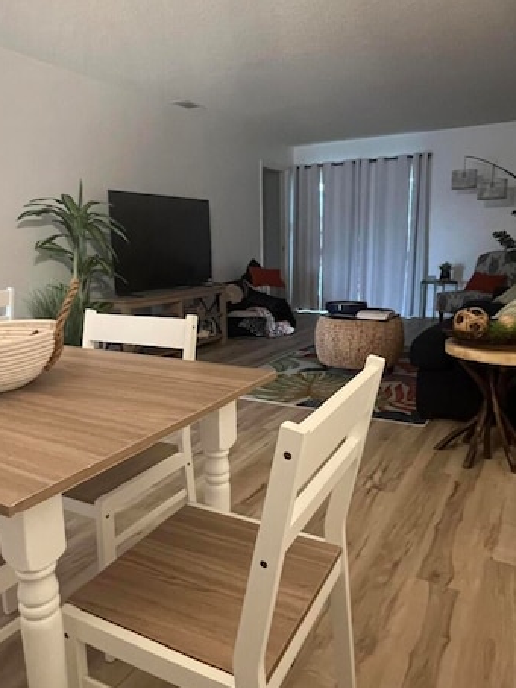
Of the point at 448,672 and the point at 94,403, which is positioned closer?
the point at 94,403

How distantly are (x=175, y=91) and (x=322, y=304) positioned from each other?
146 inches

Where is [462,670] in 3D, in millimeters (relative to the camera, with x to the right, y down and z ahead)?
(505, 816, 1336)

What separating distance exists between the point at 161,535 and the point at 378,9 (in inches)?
121

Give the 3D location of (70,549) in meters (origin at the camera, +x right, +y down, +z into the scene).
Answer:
(-0.67, 0.73, 1.83)

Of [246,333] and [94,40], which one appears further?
[246,333]

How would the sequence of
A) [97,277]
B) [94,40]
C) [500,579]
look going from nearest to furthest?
[500,579]
[94,40]
[97,277]

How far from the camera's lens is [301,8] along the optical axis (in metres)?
2.97

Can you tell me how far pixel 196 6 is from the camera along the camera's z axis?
292 centimetres

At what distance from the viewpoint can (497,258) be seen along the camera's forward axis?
5815mm

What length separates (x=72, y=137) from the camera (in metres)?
4.15

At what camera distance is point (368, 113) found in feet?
17.8

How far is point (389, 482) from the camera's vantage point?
231cm

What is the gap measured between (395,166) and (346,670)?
6504mm

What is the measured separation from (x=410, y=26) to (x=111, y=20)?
1.77 meters

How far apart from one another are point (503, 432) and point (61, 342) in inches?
82.8

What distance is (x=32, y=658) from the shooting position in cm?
80

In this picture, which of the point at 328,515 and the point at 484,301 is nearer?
the point at 328,515

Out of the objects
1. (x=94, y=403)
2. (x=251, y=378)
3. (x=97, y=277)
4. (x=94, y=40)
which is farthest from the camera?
(x=97, y=277)

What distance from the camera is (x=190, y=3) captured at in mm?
2882

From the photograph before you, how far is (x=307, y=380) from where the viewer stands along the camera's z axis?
388 centimetres

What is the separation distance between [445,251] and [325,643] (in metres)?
5.96

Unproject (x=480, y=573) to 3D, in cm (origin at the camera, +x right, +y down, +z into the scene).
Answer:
(70, 73, 171)
